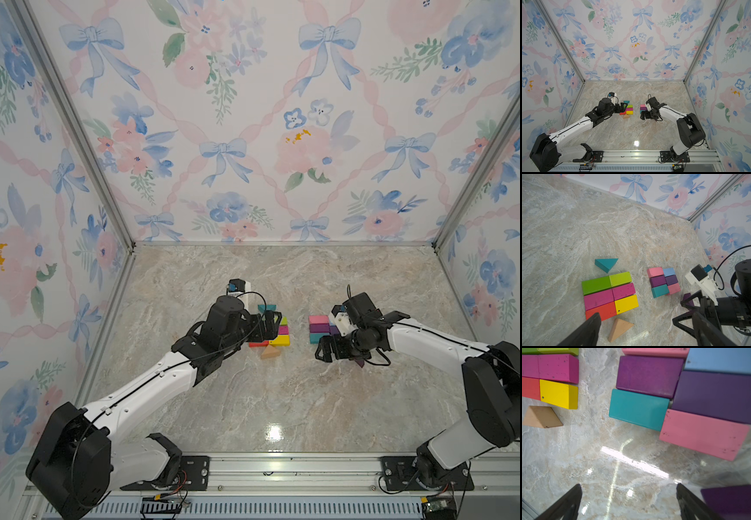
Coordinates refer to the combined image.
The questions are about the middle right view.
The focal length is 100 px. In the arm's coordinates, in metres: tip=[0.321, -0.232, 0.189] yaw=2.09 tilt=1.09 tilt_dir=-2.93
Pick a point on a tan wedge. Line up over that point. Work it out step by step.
Tan wedge: pixel (619, 328)
Going straight down, the gripper lands at: (610, 320)
Error right in the picture ≈ 0.017 m
Error up in the picture ≈ -0.015 m
Picture right, in the arm's axes = (cos(yaw), sin(yaw)) = (cos(2.09), sin(2.09)) = (-0.496, 0.868)
Picture up, in the arm's axes = (-sin(yaw), cos(yaw)) = (-0.868, -0.496)
Move = error right × picture right + error up × picture up = 0.017 × (-0.496, 0.868) + (-0.015) × (-0.868, -0.496) = (0.005, 0.022) m
New position = tip + move = (0.321, -0.232) + (0.005, 0.022) = (0.326, -0.210) m
Length of the move = √(0.005² + 0.022²) = 0.023 m
Lined up already (within 0.02 m)? 0.023 ≥ 0.02, so no
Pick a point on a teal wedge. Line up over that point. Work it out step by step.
Teal wedge: pixel (607, 264)
Going straight down, the gripper lands at: (610, 320)
Error right in the picture ≈ -0.035 m
Error up in the picture ≈ 0.116 m
Picture right, in the arm's axes = (cos(yaw), sin(yaw)) = (cos(2.09), sin(2.09)) = (-0.496, 0.868)
Picture up, in the arm's axes = (-sin(yaw), cos(yaw)) = (-0.868, -0.496)
Move = error right × picture right + error up × picture up = -0.035 × (-0.496, 0.868) + 0.116 × (-0.868, -0.496) = (-0.083, -0.088) m
New position = tip + move = (0.321, -0.232) + (-0.083, -0.088) = (0.238, -0.320) m
Length of the move = √((-0.083)² + (-0.088)²) = 0.121 m
Lined up already (within 0.02 m)? 0.121 ≥ 0.02, so no
